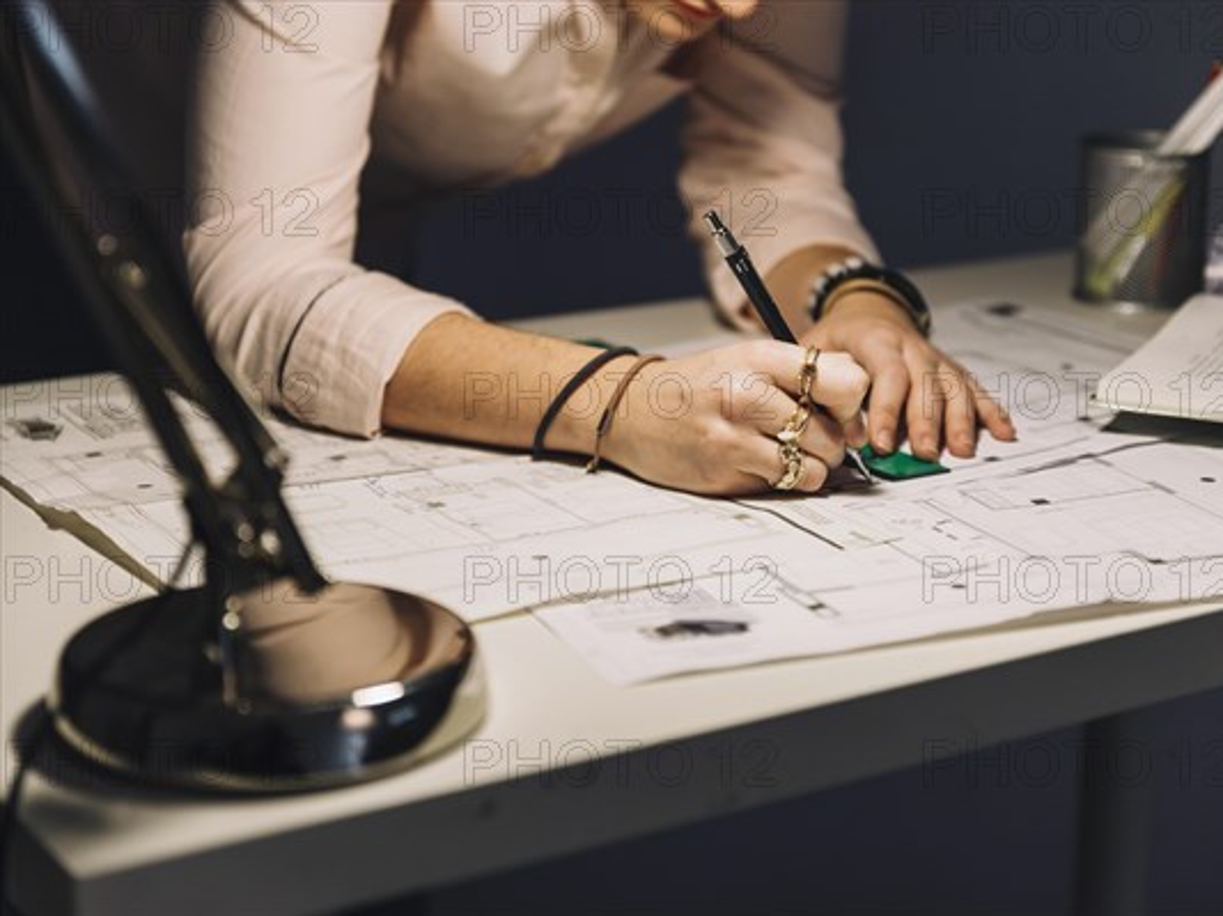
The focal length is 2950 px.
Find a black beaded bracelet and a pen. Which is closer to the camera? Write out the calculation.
Black beaded bracelet: pixel (873, 276), depth ≈ 148.9 cm
Pen: pixel (765, 304), depth ≈ 132.2 cm
Compare the depths: 132.2 < 148.9
Closer: pen
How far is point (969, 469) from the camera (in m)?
1.311
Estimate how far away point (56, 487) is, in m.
1.264
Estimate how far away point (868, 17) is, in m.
1.967
